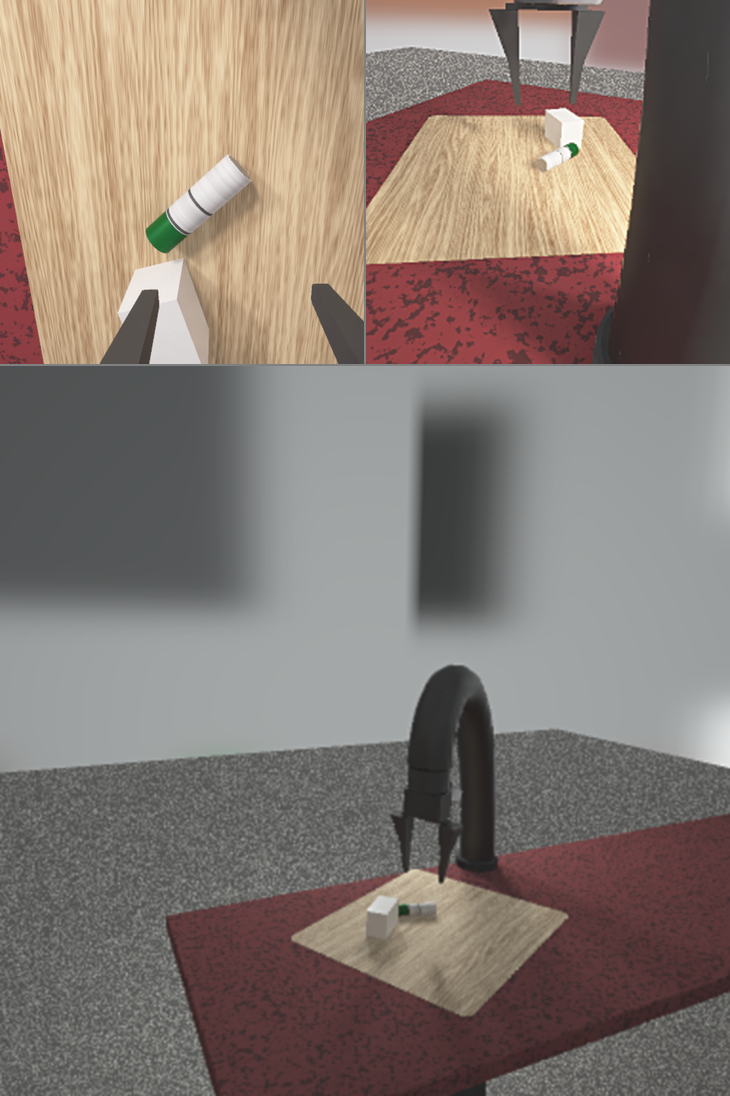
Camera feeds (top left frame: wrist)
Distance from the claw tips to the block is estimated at 2.5 inches.
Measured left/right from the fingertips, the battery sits 0.7 inches to the left.
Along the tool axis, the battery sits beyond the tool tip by 2.3 inches.
